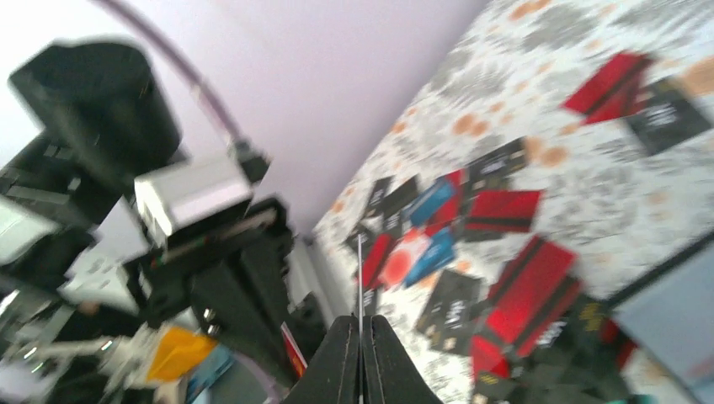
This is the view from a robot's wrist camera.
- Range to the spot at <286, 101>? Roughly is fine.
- approximately 28 inches
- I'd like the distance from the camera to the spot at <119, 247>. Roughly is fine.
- approximately 27 inches
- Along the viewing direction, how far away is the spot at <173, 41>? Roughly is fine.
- approximately 24 inches
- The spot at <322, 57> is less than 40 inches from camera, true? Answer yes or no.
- yes
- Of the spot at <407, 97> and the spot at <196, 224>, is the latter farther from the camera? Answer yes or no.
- no
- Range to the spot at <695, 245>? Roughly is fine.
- approximately 11 inches
